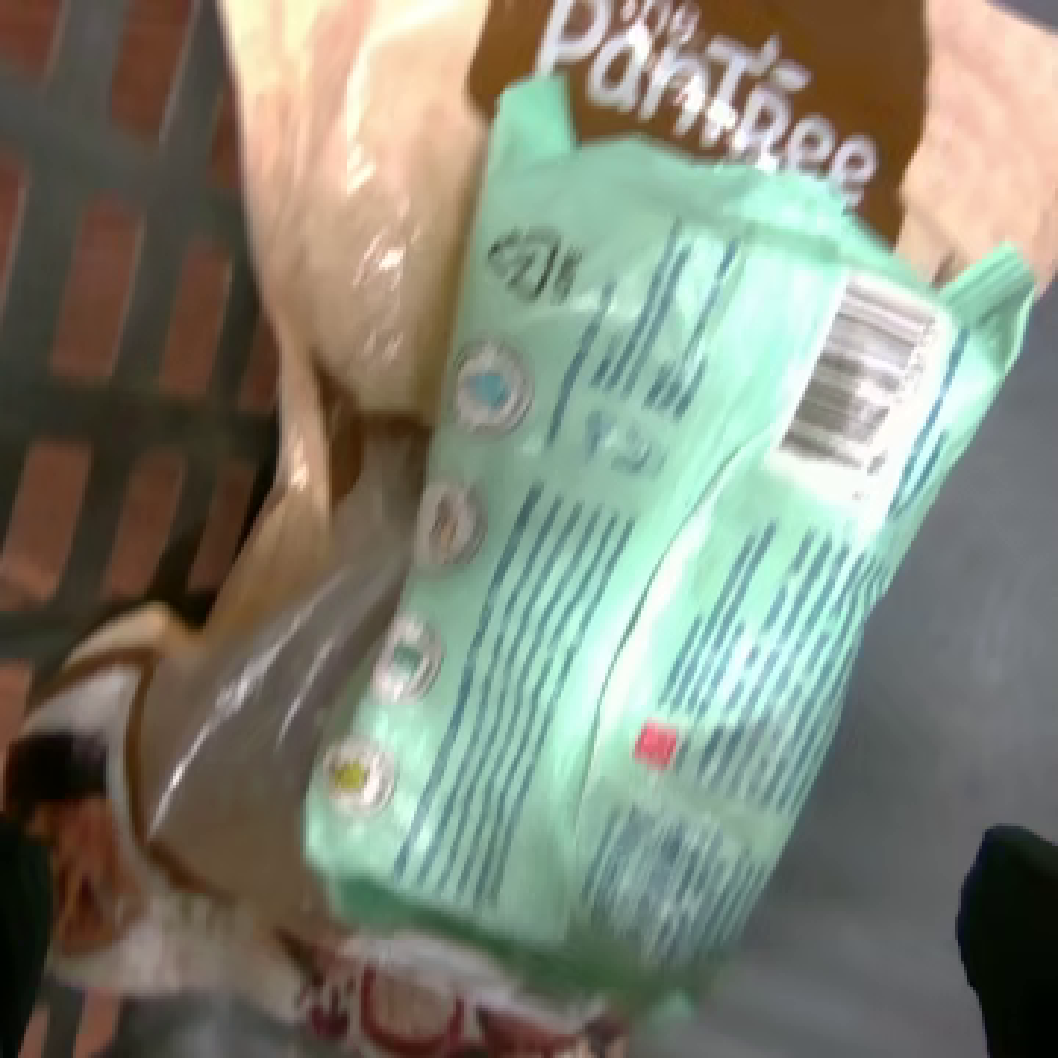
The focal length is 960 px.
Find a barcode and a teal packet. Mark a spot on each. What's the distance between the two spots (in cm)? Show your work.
Barcode: pixel (871, 362), depth: about 12.6 cm
Teal packet: pixel (718, 392), depth: about 12.8 cm
Difference across the image: about 2.0 cm
Depth difference = 12.8 - 12.6 = 0.2 cm
Straight-line distance = sqrt(difference across the image^2 + depth difference^2) = sqrt(2.0^2 + 0.2^2) = 2.0 cm
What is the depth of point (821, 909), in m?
0.186
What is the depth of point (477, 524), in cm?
13.0
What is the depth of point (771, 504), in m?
0.130
